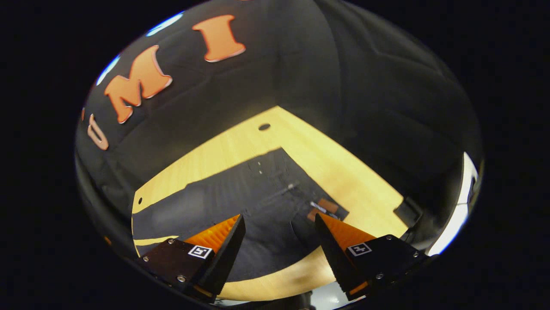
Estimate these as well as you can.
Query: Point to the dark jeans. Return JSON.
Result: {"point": [258, 202]}
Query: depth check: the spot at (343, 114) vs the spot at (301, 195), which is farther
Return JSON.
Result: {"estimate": "spot at (343, 114)"}
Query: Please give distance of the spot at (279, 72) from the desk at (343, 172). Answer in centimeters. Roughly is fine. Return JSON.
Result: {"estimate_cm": 54}
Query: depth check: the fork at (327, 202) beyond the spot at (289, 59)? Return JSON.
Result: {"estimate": null}
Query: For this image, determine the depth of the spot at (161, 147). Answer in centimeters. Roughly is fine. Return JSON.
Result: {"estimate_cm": 51}
